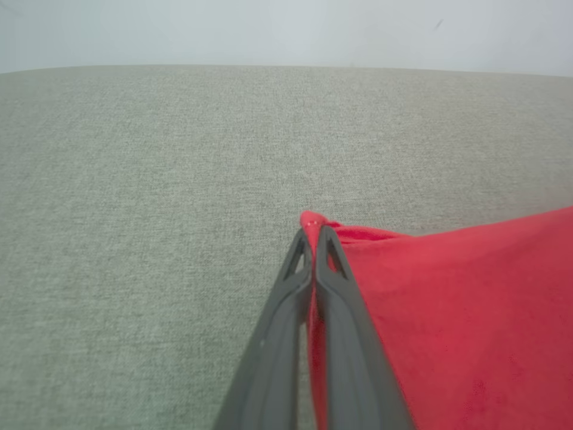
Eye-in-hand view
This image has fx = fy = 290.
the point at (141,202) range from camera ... 15.9 cm
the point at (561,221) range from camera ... 15.1 cm
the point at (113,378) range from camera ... 10.9 cm
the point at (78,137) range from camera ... 19.7 cm
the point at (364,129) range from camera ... 20.4 cm
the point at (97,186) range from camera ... 16.7 cm
